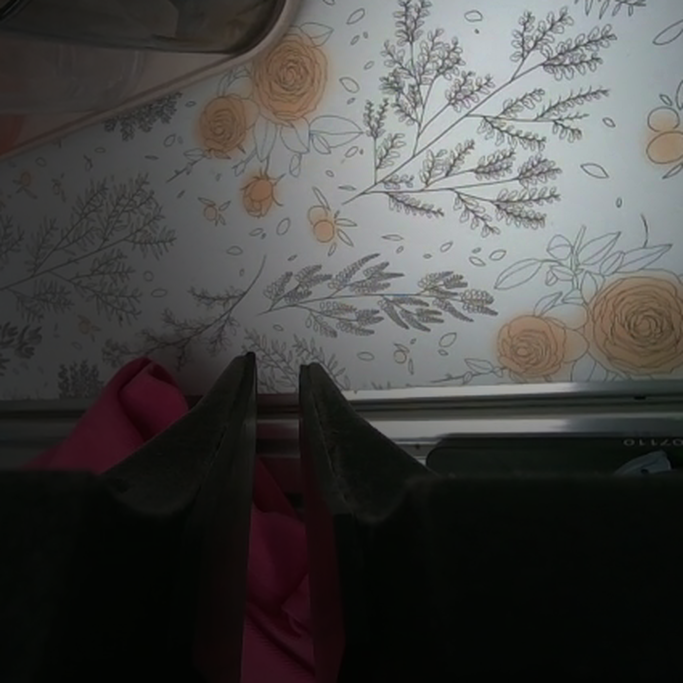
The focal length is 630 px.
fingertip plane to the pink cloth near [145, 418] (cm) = 7.3
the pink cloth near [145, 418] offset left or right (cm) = 6.8 left
